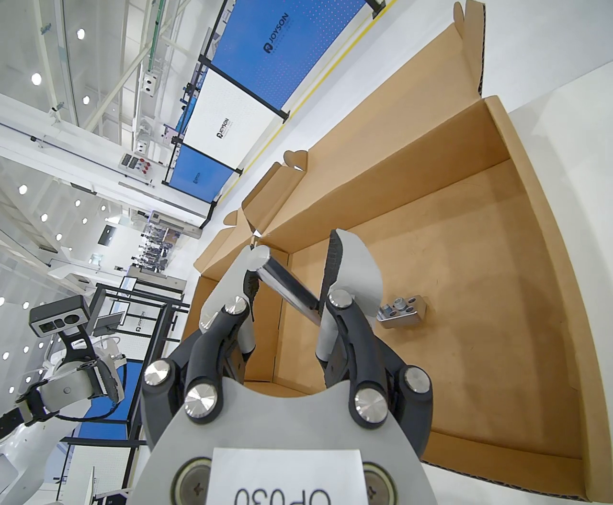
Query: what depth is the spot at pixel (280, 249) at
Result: 396 mm
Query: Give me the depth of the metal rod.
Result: 113 mm
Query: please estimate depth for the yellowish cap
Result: not found
